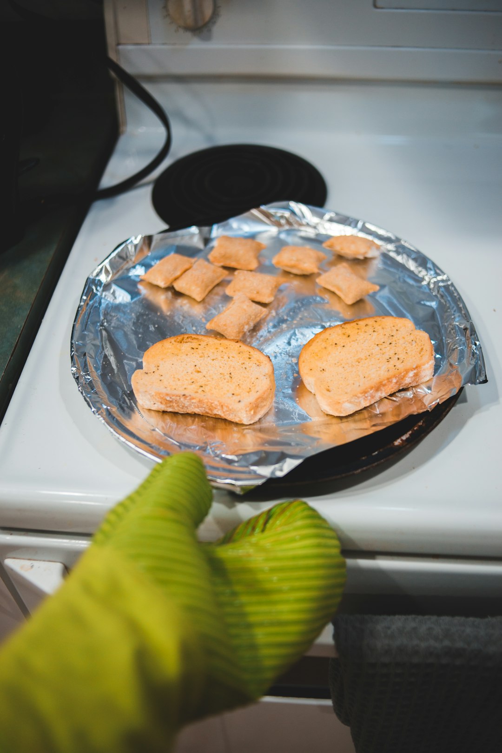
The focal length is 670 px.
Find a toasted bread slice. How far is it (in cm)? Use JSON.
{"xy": [206, 378], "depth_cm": 49.1}
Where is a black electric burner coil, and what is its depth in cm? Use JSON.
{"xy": [233, 184], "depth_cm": 69.0}
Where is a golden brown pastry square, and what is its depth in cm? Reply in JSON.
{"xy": [346, 284], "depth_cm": 55.9}
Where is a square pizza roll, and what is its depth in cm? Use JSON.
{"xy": [237, 318], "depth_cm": 53.5}
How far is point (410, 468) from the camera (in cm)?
45.2
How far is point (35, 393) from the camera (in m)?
0.493
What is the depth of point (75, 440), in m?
0.467
